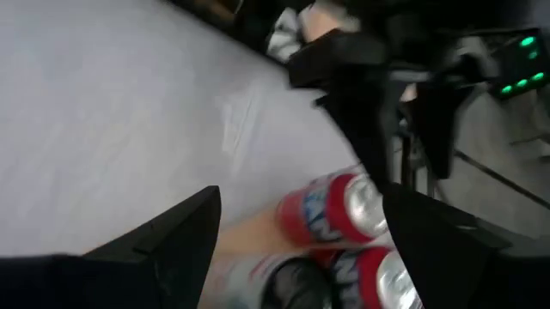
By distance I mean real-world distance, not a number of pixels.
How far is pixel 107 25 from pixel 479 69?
15.92 inches

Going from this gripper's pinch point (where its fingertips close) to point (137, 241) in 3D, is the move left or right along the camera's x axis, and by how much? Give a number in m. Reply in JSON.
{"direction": "left", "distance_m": 0.041}

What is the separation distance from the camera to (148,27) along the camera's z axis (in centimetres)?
37.3

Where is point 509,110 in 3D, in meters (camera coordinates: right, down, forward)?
(2.471, -0.469, 2.910)

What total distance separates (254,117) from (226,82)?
6.4cm

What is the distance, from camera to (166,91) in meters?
0.358

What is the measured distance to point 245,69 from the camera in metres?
0.426

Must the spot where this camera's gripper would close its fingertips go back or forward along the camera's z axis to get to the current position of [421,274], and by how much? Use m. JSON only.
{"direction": "back", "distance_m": 0.023}

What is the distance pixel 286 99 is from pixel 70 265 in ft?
1.399

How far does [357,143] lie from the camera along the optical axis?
191mm

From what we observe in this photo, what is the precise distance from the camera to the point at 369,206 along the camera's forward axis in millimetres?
240

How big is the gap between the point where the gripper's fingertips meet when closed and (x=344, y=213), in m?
0.137

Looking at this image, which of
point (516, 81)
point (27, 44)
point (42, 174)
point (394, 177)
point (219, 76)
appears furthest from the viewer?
point (516, 81)

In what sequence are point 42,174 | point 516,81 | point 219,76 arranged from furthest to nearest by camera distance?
point 516,81
point 219,76
point 42,174

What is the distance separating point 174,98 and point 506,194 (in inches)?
116.32

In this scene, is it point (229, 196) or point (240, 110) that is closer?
point (229, 196)

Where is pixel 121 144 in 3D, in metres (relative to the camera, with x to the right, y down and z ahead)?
(-0.174, -0.012, 0.315)

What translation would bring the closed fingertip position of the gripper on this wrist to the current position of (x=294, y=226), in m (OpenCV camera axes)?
(0.011, 0.058, 0.191)

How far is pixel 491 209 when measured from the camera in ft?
7.152

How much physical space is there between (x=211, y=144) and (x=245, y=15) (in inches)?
7.79

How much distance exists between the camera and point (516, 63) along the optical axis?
2.745 metres

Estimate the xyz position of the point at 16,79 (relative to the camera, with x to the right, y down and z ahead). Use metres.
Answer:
(-0.268, -0.078, 0.288)

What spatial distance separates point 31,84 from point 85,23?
10.0 cm

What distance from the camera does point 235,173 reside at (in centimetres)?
36.8

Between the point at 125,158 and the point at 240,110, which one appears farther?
the point at 240,110

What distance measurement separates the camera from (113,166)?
305 millimetres

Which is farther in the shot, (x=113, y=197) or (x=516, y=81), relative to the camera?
(x=516, y=81)
